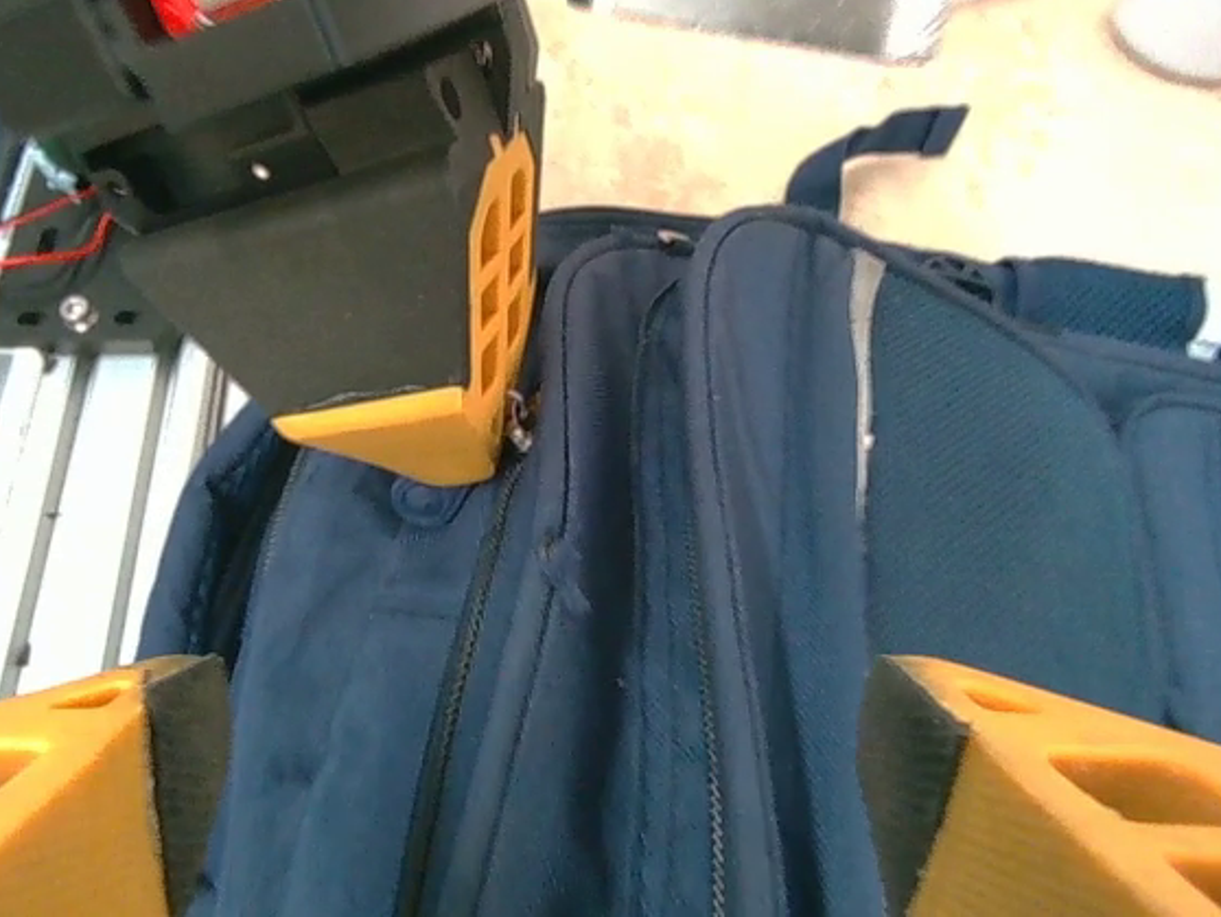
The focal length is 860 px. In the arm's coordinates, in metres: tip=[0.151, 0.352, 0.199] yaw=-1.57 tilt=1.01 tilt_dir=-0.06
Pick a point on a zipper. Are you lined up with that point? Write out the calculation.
Zipper: at (519, 412)
Spot straight below the gripper: (501, 838)
Offset right in the image ≈ -0.002 m
Offset up in the image ≈ 0.065 m
Image right, in the arm's axes = (cos(yaw), sin(yaw)) = (cos(-1.57), sin(-1.57)) = (0.001, -1.000)
Image up, in the arm's axes = (-sin(yaw), cos(yaw)) = (1.000, 0.001)
Move = offset right · image right + offset up · image up = -0.002 · (0.001, -1.000) + 0.065 · (1.000, 0.001) = (0.065, 0.002) m
Goal = tip + move = (0.151, 0.352) + (0.065, 0.002) = (0.216, 0.354) m
Distance to move = √(0.065² + 0.002²) = 0.065 m
Lined up (within 0.02 m)? 0.065 ≥ 0.02, so no
